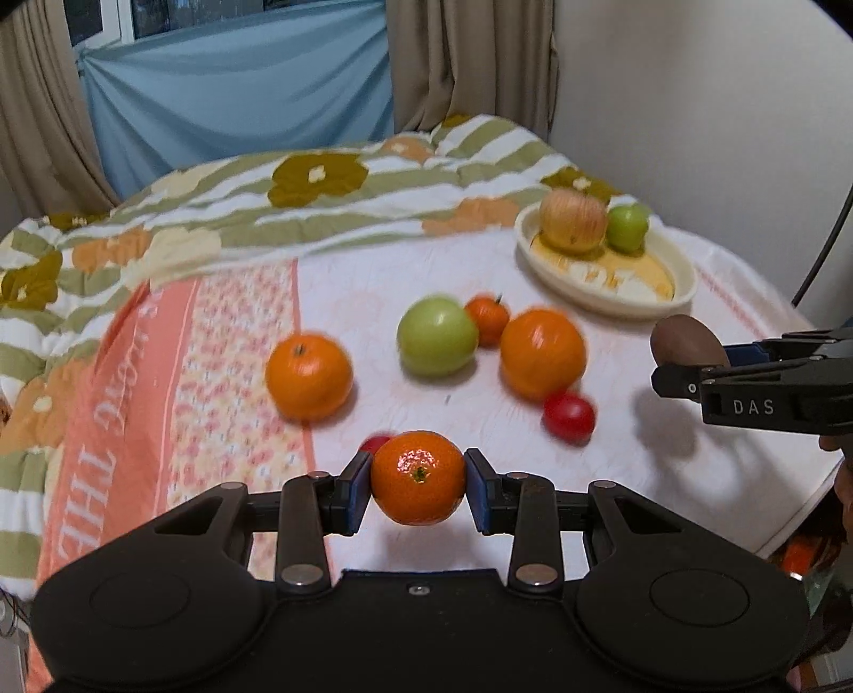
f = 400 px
farther of the small orange at (419, 470) and the plate: The plate
the small orange at (419, 470)–the plate at (653, 284) distance: 35 cm
the green apple at (436, 335) physical width: 5 cm
distance from camera to the green apple at (436, 335): 25 cm
